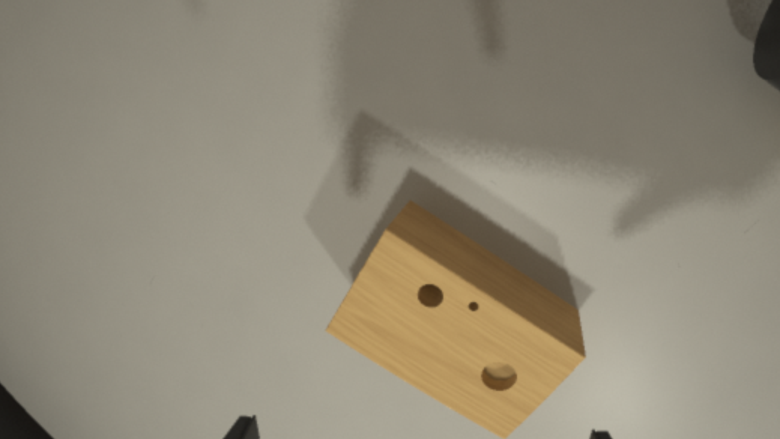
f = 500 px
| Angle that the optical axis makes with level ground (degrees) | 66° |
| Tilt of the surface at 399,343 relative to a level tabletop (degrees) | 0° |
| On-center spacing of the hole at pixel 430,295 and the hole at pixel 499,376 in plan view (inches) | 2 inches |
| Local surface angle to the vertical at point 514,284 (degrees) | 0° |
